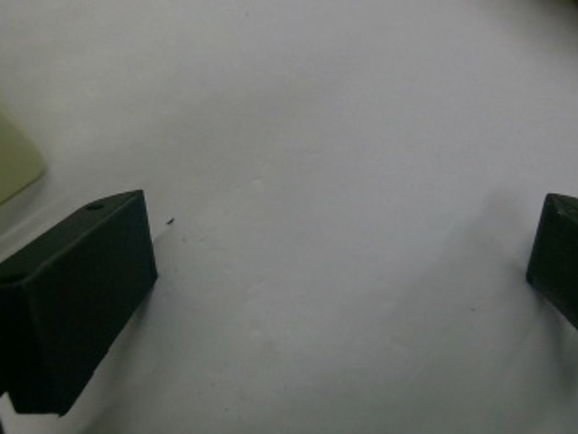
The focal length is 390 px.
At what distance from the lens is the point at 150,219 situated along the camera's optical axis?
10.5cm

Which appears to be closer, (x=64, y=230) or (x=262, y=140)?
(x=64, y=230)

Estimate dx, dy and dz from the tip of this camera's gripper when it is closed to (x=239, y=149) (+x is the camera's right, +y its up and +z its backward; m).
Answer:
(-0.026, 0.015, -0.006)

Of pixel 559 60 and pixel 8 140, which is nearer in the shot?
pixel 8 140

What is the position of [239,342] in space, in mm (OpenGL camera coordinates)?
(-11, -29, -91)

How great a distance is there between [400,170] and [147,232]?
6.7 centimetres

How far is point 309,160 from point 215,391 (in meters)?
0.06

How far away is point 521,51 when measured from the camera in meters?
0.13

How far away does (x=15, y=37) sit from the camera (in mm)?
133

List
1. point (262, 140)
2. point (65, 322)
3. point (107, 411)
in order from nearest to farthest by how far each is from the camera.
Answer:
1. point (65, 322)
2. point (107, 411)
3. point (262, 140)

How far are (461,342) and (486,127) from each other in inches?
2.53

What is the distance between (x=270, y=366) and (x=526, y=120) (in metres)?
0.10

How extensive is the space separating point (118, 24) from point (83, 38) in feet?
0.04

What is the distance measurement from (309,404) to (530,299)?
59 mm

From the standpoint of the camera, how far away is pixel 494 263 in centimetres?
9.6

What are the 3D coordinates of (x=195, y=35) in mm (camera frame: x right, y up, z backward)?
(-30, 60, -131)

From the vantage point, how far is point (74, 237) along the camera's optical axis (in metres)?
0.07

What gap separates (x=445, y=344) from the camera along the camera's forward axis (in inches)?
3.50

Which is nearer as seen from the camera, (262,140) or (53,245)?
(53,245)

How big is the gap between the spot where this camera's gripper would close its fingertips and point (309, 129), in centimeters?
2.3

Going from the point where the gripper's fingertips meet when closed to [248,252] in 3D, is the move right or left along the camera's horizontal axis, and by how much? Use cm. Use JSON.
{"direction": "left", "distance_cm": 2.2}

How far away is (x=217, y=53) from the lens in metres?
0.13

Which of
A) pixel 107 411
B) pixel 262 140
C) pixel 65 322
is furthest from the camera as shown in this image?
pixel 262 140

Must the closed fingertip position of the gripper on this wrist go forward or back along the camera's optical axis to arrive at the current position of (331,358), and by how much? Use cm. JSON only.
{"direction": "back", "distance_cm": 1.8}

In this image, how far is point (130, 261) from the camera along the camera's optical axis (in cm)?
8.1

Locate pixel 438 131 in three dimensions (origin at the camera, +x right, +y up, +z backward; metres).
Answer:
(0.044, 0.025, -0.113)

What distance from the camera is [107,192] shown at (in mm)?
109
